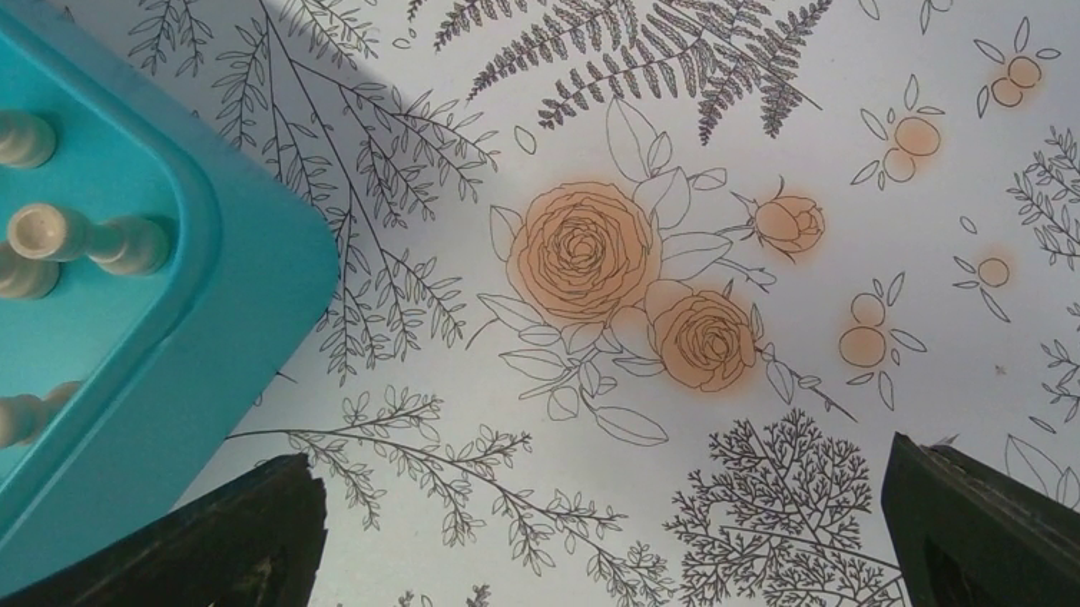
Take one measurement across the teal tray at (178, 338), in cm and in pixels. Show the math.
Actual size ≈ 7.8 cm
Edges: (59, 284), (334, 284)
Size in the image = 334 - 59 = 275 px
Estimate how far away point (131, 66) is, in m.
0.18
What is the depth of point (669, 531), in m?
0.16
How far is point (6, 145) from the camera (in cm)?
16.1
